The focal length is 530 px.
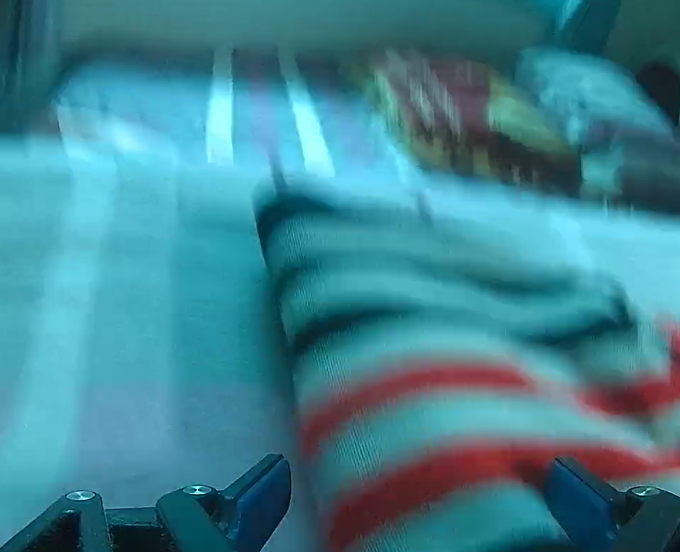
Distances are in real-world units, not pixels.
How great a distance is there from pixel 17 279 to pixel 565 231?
0.407 meters

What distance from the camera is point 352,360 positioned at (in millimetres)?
188

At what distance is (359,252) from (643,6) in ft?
6.844

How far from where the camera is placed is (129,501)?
166 millimetres

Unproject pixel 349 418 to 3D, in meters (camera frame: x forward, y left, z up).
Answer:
(0.171, -0.003, -0.047)

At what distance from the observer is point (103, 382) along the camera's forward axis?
203 mm

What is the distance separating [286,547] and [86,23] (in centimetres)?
167.6

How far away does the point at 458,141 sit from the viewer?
1.133 metres

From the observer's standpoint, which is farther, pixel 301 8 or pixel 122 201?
pixel 301 8

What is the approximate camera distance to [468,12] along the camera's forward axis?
5.463ft

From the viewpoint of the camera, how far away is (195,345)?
0.232m

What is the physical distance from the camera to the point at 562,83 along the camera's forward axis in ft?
4.826

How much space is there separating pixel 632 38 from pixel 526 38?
45.8 cm

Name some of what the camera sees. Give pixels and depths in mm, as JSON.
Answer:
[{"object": "grey pillow", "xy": [618, 132], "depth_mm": 1280}, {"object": "small striped garment", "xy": [456, 387], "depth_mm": 176}, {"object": "pale bedsheet", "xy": [31, 288], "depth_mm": 229}]

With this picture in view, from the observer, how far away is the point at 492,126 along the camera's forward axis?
117.7 cm

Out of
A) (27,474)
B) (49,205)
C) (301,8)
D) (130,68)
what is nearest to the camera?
(27,474)

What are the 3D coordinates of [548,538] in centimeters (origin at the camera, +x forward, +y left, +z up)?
(12.5, -5.7, -7.2)

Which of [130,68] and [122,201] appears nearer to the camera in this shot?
[122,201]
